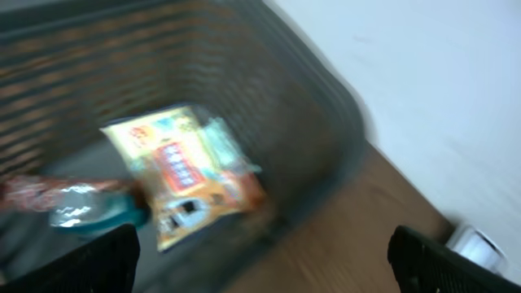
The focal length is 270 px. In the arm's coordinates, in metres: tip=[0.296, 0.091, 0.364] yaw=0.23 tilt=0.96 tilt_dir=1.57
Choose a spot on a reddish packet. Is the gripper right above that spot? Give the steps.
Reddish packet: pixel (24, 191)
Spot straight below the gripper: (188, 268)
Error right in the picture ~ -0.228 m
Error up in the picture ~ 0.087 m
Picture right, in the arm's axes = (cos(yaw), sin(yaw)) = (cos(0.23), sin(0.23)) = (0.974, 0.228)
Picture up, in the arm's axes = (-sin(yaw), cos(yaw)) = (-0.228, 0.974)
Move = error right * picture right + error up * picture up = -0.228 * (0.974, 0.228) + 0.087 * (-0.228, 0.974) = (-0.242, 0.033) m
Goal = tip + move = (0.296, 0.091) + (-0.242, 0.033) = (0.054, 0.124) m
Length of the move = sqrt((-0.242)**2 + 0.033**2) = 0.244 m
Lined up (within 0.02 m)? 0.244 >= 0.02, so no
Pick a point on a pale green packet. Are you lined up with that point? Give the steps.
Pale green packet: pixel (221, 136)
Spot straight below the gripper: (188, 268)
Error right in the picture ~ 0.029 m
Error up in the picture ~ 0.217 m
Picture right, in the arm's axes = (cos(yaw), sin(yaw)) = (cos(0.23), sin(0.23)) = (0.974, 0.228)
Picture up, in the arm's axes = (-sin(yaw), cos(yaw)) = (-0.228, 0.974)
Move = error right * picture right + error up * picture up = 0.029 * (0.974, 0.228) + 0.217 * (-0.228, 0.974) = (-0.021, 0.218) m
Goal = tip + move = (0.296, 0.091) + (-0.021, 0.218) = (0.275, 0.309) m
Length of the move = sqrt((-0.021)**2 + 0.218**2) = 0.219 m
Lined up (within 0.02 m)? 0.219 >= 0.02, so no
